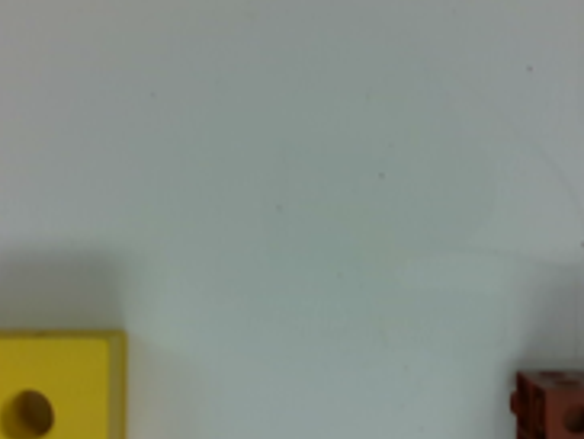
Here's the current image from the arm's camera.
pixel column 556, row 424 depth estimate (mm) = 291
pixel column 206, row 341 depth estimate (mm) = 331
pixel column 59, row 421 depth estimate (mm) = 301
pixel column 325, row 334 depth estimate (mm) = 330
